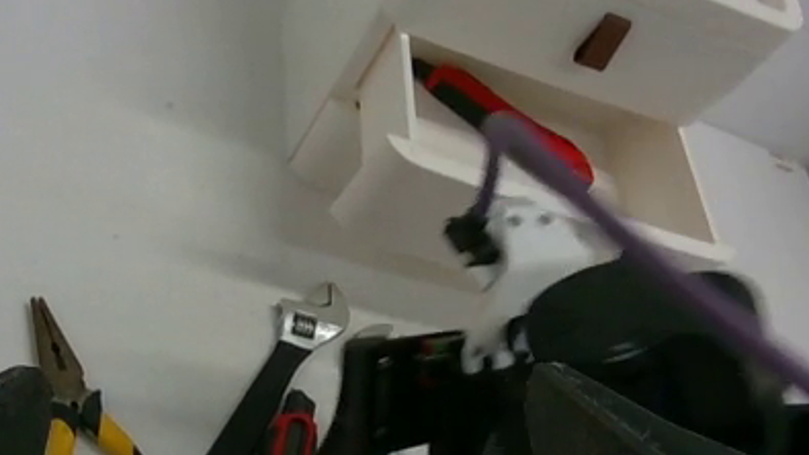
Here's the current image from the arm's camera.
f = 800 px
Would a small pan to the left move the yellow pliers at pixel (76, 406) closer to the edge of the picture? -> No.
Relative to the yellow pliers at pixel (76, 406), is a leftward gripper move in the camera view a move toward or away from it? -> Toward.
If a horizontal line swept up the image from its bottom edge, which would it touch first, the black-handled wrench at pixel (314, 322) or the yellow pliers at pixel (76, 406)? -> The yellow pliers.
